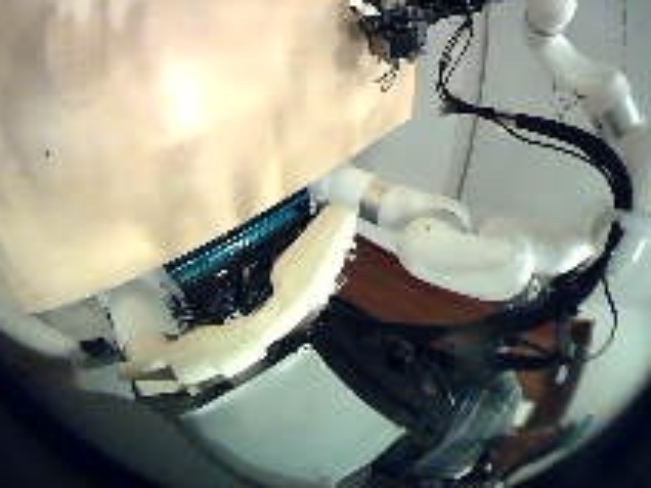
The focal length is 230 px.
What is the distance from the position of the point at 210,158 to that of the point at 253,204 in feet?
0.383

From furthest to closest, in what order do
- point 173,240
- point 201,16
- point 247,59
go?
point 173,240, point 247,59, point 201,16

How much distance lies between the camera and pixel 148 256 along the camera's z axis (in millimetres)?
309

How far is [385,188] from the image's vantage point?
0.495m

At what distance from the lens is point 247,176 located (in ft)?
1.131

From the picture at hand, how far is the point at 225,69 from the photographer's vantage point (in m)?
0.215

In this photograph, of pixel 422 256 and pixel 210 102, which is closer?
pixel 210 102

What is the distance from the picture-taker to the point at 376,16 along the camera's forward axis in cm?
23.0

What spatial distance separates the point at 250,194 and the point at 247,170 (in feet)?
0.146

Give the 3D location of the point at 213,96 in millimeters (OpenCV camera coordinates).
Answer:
(-144, -161, 230)

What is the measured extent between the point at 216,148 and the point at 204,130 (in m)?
0.032

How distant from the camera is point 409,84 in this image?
579 mm

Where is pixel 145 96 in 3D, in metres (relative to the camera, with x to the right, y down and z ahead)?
(-0.200, -0.125, 0.180)

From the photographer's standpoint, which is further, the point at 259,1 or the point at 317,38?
the point at 317,38

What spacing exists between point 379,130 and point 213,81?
18.48 inches

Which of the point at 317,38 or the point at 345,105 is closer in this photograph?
the point at 317,38

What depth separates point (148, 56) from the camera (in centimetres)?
15.2

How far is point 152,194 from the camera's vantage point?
260 millimetres

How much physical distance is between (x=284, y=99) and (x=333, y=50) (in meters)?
0.138

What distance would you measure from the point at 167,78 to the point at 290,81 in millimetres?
183

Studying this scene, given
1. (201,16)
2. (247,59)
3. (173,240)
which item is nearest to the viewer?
(201,16)

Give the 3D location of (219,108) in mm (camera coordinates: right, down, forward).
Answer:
(-140, -153, 247)

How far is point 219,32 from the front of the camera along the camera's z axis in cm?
17.7
